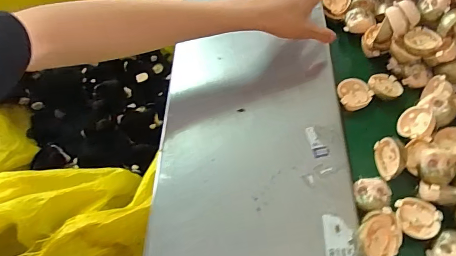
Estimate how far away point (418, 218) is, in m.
0.42
